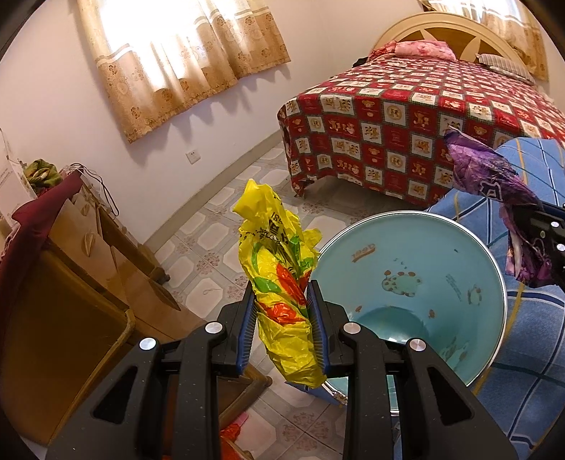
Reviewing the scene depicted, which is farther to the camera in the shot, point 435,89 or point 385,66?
point 385,66

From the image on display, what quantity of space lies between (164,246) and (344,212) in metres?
1.22

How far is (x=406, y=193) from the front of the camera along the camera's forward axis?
798 millimetres

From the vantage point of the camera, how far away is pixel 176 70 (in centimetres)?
101.8

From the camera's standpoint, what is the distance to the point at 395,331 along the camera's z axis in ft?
1.11

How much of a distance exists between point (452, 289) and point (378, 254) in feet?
0.42

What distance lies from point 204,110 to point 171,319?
4.696 feet

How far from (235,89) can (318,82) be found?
3.761ft

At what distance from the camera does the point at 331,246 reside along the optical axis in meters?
0.24

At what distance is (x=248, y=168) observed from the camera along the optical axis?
1.79 m

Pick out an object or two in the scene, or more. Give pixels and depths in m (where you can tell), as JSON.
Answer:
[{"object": "crumpled yellow plastic bag", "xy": [278, 262], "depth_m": 0.113}, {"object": "wooden dresser", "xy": [85, 269]}, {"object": "light blue bin", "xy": [418, 258], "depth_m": 0.274}, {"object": "purple wrapper", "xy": [493, 183]}, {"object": "red patterned cover", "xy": [407, 133], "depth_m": 0.618}]

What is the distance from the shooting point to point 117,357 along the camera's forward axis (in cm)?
22.4

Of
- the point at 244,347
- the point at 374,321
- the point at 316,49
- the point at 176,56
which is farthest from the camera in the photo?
the point at 316,49

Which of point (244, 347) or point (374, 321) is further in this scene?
point (374, 321)

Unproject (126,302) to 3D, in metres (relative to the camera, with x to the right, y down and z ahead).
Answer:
(-0.250, 0.115, 0.276)

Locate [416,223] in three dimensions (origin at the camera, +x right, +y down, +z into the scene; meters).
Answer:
(0.167, -0.008, 0.240)

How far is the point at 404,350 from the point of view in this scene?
0.06 metres

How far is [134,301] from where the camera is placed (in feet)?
1.07
